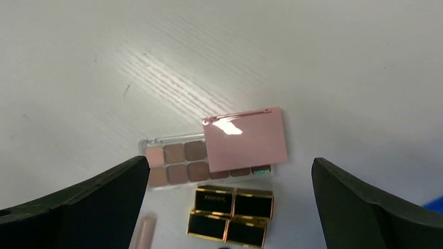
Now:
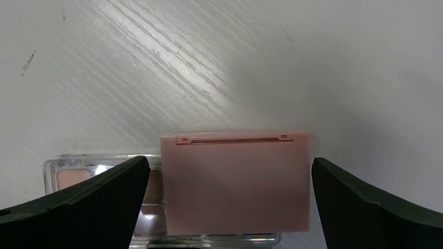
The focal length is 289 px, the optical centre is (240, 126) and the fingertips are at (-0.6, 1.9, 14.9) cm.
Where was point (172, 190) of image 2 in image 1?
[210, 148]
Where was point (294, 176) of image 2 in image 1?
[275, 131]
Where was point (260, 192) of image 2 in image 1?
[257, 142]
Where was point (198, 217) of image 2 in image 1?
[225, 159]
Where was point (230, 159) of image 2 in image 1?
[239, 125]
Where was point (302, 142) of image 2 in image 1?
[276, 112]
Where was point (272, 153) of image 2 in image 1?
[261, 120]
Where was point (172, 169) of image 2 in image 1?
[209, 136]
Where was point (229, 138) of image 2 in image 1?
[237, 115]
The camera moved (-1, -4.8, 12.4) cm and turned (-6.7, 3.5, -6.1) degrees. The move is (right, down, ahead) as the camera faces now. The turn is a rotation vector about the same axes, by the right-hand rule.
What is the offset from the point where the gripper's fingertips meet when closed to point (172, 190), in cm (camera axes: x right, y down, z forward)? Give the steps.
Match in image 1: (210, 148)
Lens distortion: small
Without the rotation = (210, 148) rotated by (6.7, -3.5, 6.1) degrees = (192, 110)
Disparity in y = 110 - 190 = -80 px
Pixels from centre = 110 - 126 = -16 px
Depth = (focal length × move down - pixels from centre × move ahead) / disparity = (289 × (-4.8) - (-16) × 12.4) / (-80) = (-1387.2 - (-198.4)) / (-80) = -1188.8 / (-80) = 14.9 cm
Right of the camera = (x - centre x) × depth / focal length = (172 - 240) × 14.9 / 289 = -3.5 cm
Down from the camera = (y - centre y) × depth / focal length = (190 - 126) × 14.9 / 289 = 3.3 cm
Offset = (right, down, depth) - fingertips = (-3.5, 3.3, 14.9) - (-0.6, 1.9, 14.9) = (-2.9, 1.4, 0.0) cm
If I closed now, would that point be between the fingertips? maybe
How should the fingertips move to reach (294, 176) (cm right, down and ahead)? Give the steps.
Match in image 1: (275, 131)
Lens distortion: small
Without the rotation = (275, 131) rotated by (6.7, -3.5, 6.1) degrees = (258, 100)
Disparity in y = 100 - 176 = -76 px
Pixels from centre = 100 - 126 = -26 px
Depth = (focal length × move down - pixels from centre × move ahead) / disparity = (289 × (-4.8) - (-26) × 12.4) / (-76) = (-1387.2 - (-322.4)) / (-76) = -1064.8 / (-76) = 14.0 cm
Right of the camera = (x - centre x) × depth / focal length = (294 - 240) × 14.0 / 289 = 2.6 cm
Down from the camera = (y - centre y) × depth / focal length = (176 - 126) × 14.0 / 289 = 2.4 cm
Offset = (right, down, depth) - fingertips = (2.6, 2.4, 14.0) - (-0.6, 1.9, 14.9) = (3.2, 0.5, -0.9) cm
If I closed now, would that point be between the fingertips? maybe
